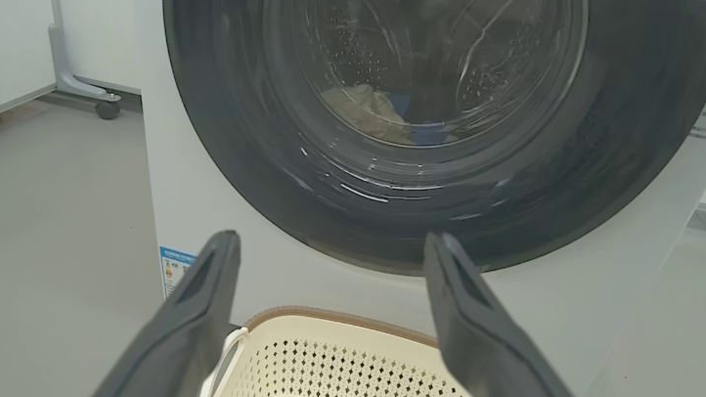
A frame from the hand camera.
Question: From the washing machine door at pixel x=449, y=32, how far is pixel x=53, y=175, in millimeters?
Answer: It's about 975 mm.

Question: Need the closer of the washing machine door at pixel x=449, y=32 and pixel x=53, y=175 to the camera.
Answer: The closer one is the washing machine door at pixel x=449, y=32.

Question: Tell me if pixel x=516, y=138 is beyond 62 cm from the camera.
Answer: no

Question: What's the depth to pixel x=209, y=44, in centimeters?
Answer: The depth is 46.9 cm.

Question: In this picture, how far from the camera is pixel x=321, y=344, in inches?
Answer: It's 24.1 in away.

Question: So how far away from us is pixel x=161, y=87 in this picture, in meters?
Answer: It's 0.531 m away.

